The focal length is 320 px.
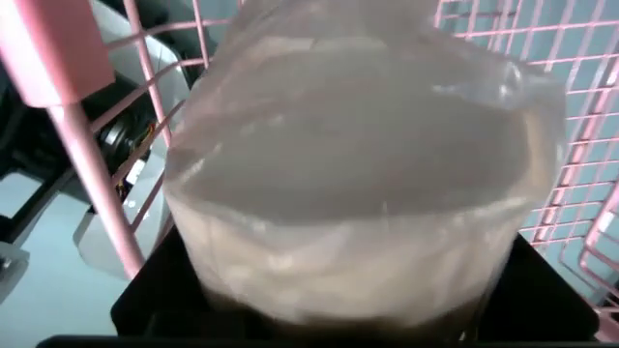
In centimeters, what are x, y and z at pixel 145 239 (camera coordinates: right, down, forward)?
(-37.0, 14.7, 71.9)

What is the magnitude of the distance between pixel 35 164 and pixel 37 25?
0.63m

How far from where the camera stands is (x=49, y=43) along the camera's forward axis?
0.299 feet

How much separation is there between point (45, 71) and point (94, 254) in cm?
80.1

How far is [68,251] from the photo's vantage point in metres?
0.82

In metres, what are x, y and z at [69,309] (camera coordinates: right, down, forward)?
(-0.680, 0.385, 0.896)

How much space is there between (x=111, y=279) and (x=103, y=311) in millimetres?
151

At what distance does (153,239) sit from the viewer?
2.366ft

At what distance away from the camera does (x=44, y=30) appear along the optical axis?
8.9 cm

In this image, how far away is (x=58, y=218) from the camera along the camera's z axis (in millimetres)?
772

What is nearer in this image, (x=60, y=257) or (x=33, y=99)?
(x=33, y=99)

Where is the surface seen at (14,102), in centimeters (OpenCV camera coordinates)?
(-51.2, -12.6, 54.8)

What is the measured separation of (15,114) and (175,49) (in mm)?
310

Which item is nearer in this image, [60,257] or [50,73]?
[50,73]

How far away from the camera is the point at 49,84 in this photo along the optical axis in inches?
3.69

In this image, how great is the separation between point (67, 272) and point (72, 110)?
38.16 inches

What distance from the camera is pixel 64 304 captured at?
884mm

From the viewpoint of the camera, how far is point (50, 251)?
826mm

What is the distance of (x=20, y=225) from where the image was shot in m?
0.51
